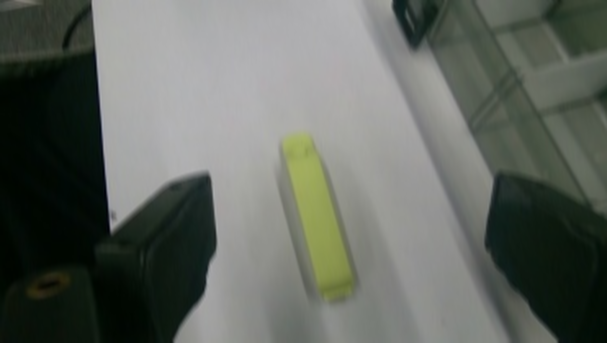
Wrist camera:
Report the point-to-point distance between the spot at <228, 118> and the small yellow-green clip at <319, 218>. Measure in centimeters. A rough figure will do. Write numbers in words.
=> six centimetres
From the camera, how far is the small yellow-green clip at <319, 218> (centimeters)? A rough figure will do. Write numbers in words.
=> fourteen centimetres
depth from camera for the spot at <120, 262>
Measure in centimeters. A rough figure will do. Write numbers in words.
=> six centimetres
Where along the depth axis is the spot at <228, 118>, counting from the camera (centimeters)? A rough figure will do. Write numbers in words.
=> sixteen centimetres
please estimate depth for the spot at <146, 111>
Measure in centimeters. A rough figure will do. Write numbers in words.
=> sixteen centimetres
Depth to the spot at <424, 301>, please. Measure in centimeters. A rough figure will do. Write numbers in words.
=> thirteen centimetres
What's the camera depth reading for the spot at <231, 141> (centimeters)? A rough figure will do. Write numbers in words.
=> sixteen centimetres
